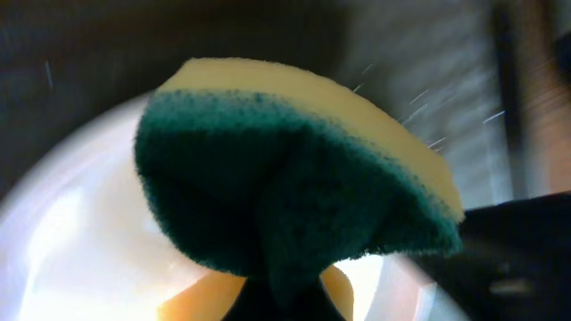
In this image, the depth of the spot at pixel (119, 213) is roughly 11.3 cm.
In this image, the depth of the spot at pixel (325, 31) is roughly 13.2 cm.
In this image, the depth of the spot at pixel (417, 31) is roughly 14.9 cm.
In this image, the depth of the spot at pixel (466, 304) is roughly 12.0 cm.
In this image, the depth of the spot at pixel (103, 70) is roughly 10.4 cm.
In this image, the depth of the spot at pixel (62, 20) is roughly 9.7 cm.
